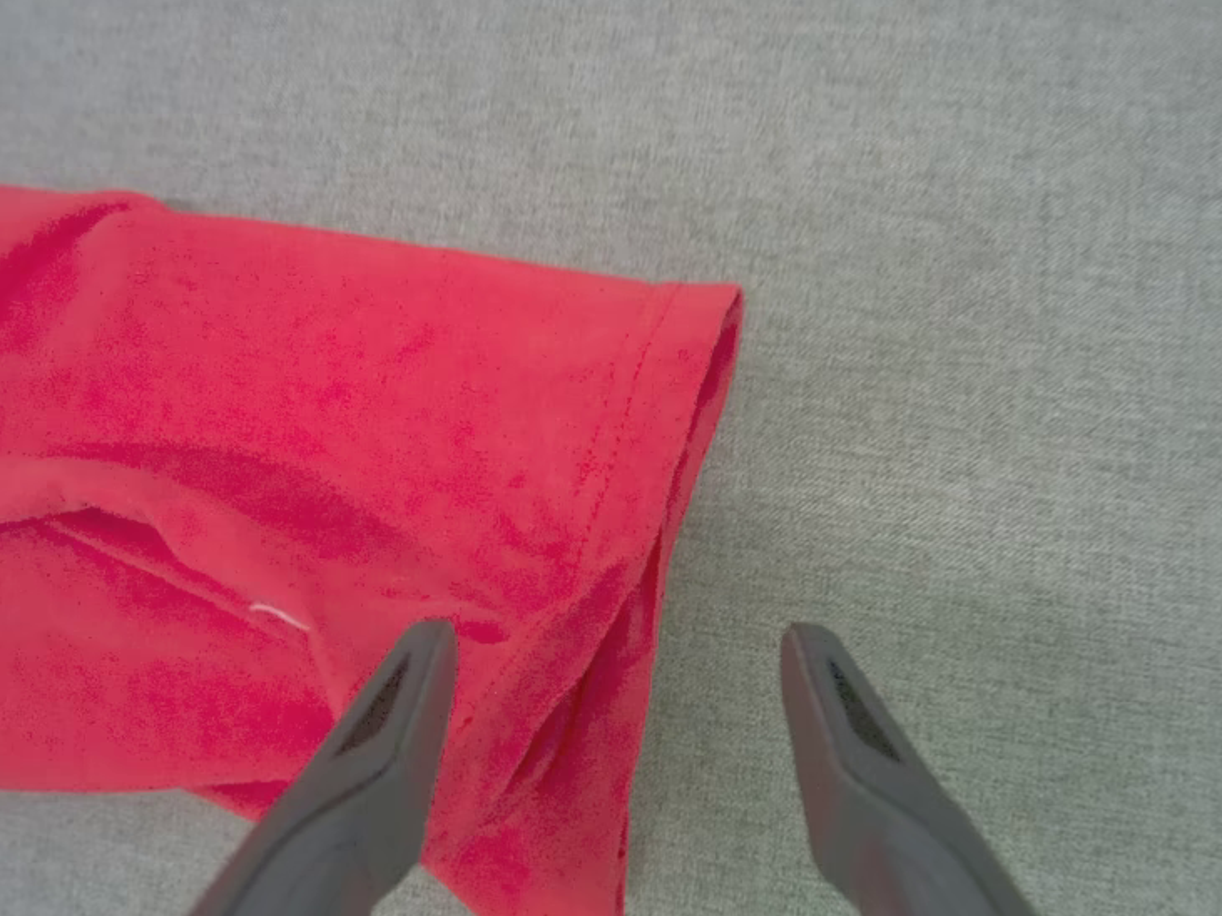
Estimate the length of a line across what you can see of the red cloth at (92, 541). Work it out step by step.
Actual size ≈ 13.0 cm
Edges: (55, 790), (145, 199)
Size in the image = √((145 - 55)² + (790 - 199)²) = 598 px
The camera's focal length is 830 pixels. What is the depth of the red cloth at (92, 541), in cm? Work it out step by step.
Distance = focal length · actual size / size in the image = 830 · 13.0 / 598 = 18.0 cm
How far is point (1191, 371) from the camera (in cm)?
16.6
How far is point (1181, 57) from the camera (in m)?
0.180
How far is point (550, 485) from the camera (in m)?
0.159
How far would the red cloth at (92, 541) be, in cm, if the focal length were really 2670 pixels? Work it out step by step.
Distance = focal length · actual size / size in the image = 2670 · 13.0 / 598 = 58.0 cm
